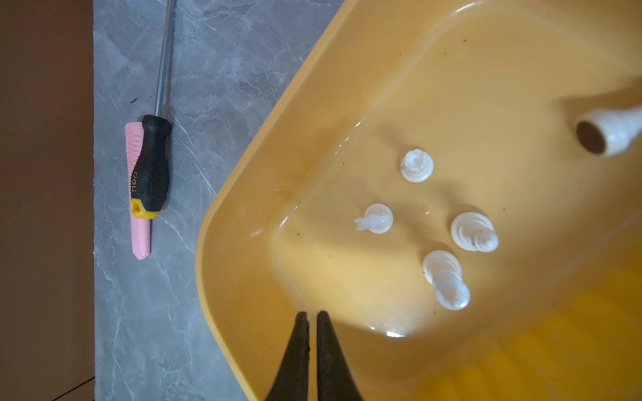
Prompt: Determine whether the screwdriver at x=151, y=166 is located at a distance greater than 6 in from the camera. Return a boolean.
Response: True

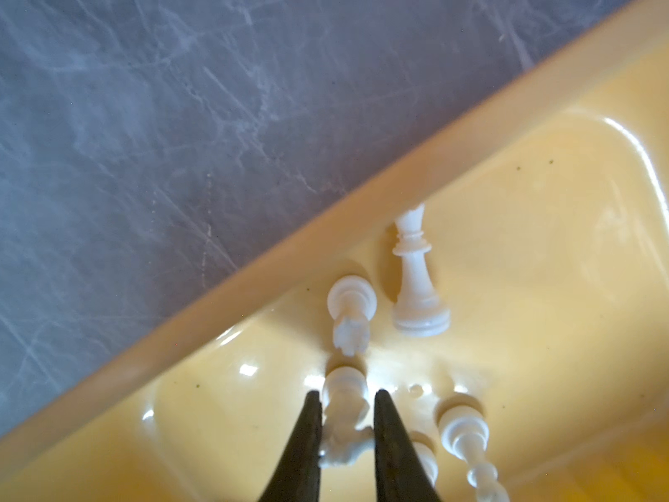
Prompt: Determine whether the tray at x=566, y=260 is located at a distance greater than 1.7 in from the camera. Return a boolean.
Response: True

